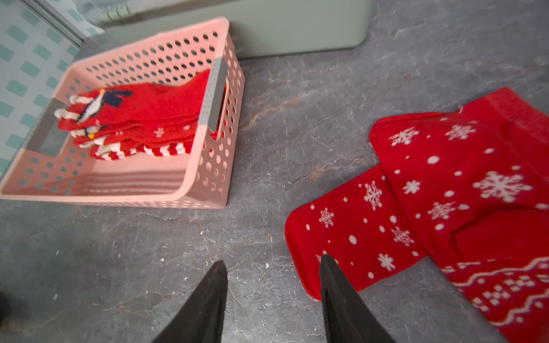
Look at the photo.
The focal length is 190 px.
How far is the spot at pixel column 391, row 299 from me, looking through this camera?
approximately 16.1 cm

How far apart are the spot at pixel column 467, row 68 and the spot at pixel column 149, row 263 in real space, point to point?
approximately 42.6 cm

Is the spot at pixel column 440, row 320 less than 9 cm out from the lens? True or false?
false

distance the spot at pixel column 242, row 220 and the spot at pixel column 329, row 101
approximately 17.6 cm

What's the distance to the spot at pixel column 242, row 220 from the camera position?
approximately 22.3 cm

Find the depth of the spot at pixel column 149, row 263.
approximately 23.8 cm

